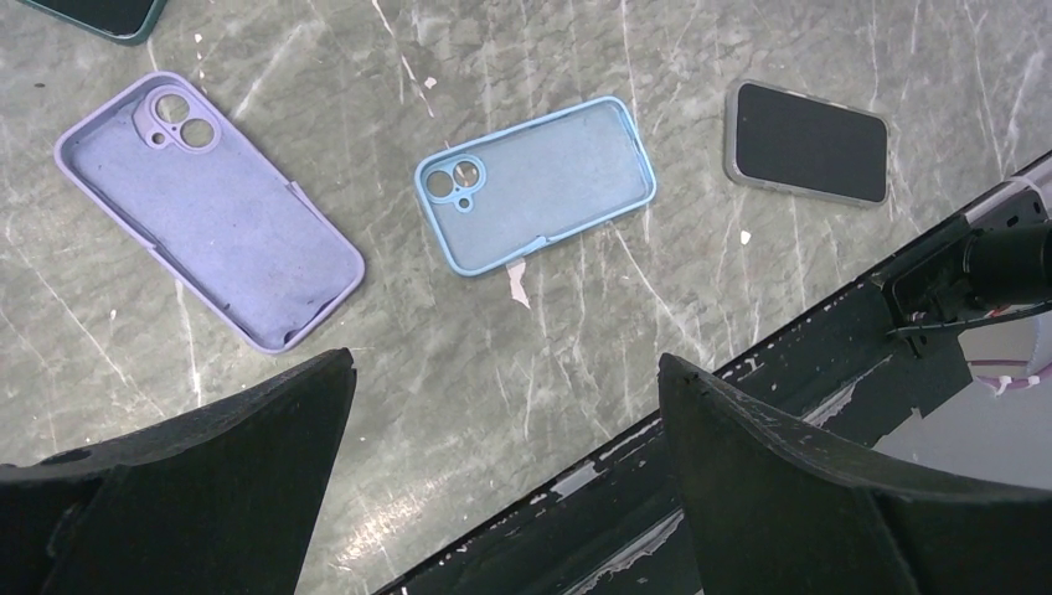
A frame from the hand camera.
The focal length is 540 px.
the blue phone case seen at x=524, y=186 vs the purple case seen at x=228, y=223 nearer: purple case
the purple case seen at x=228, y=223 measured length (inches): 6.0
estimated width of the purple case seen at x=228, y=223 (inches): 3.0
the blue phone case seen at x=524, y=186 - width (inches): 3.0
